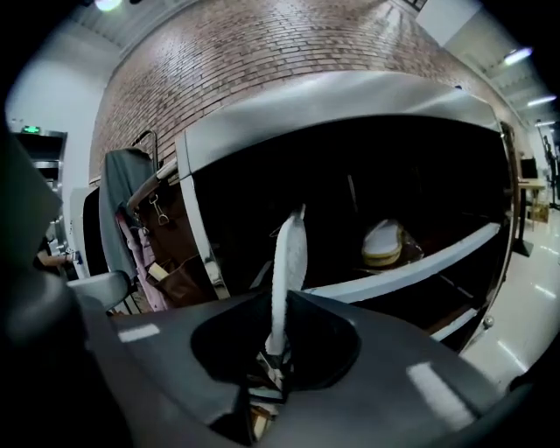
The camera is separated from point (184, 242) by 9 in.
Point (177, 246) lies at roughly 9 in from the camera.
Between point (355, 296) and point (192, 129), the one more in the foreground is point (192, 129).
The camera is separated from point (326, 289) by 8 in.
